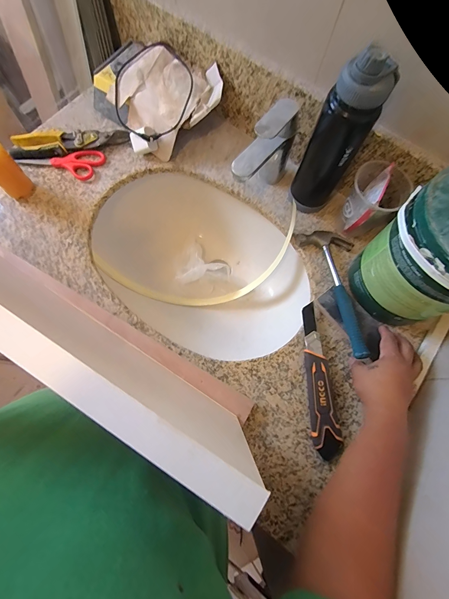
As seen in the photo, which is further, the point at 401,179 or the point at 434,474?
the point at 401,179

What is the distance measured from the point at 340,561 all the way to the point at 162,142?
0.695 m

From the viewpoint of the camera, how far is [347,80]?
375 mm

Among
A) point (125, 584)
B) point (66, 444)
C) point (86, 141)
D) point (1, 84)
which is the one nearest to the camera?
point (125, 584)

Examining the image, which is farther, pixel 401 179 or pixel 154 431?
pixel 401 179

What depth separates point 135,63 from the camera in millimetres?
572

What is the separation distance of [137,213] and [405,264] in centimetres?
58.1

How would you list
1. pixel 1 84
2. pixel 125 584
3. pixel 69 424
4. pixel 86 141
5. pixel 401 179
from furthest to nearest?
1. pixel 1 84
2. pixel 86 141
3. pixel 401 179
4. pixel 69 424
5. pixel 125 584

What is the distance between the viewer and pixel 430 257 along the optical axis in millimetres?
355

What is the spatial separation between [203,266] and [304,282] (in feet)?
0.755

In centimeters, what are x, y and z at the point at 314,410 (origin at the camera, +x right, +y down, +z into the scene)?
(14.3, 17.7, 46.4)

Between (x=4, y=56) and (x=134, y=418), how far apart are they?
56.41 inches

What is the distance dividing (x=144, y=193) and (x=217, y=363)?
44.7 centimetres

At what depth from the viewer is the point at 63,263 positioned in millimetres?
542

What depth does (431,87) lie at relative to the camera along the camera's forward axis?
417 mm

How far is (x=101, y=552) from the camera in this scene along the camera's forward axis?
0.164 metres

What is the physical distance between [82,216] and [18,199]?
0.133 meters

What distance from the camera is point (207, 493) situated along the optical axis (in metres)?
0.159

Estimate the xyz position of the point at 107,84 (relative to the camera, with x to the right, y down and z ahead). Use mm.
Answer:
(-244, -449, 608)

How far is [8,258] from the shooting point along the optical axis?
524 mm

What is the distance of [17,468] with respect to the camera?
0.202 m

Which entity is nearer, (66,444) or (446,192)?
(66,444)

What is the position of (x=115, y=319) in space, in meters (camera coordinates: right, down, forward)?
(-0.189, 0.035, 0.502)
